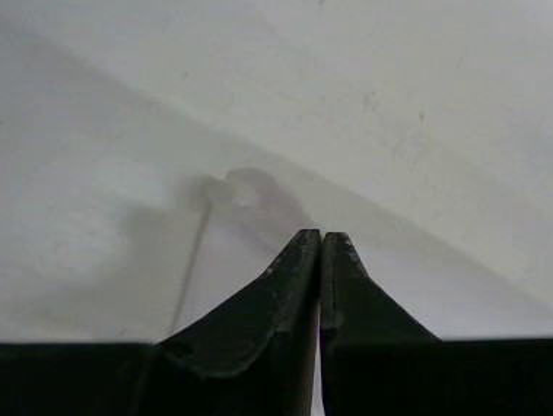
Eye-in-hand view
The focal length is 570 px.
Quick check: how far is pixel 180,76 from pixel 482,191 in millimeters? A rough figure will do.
Around 210 mm, point to point.
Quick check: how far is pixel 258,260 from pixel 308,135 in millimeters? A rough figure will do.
Around 71 mm, point to point.
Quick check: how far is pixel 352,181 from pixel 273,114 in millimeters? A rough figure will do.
Around 57 mm, point to point.
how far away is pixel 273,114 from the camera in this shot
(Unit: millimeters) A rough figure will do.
Depth: 284 mm.
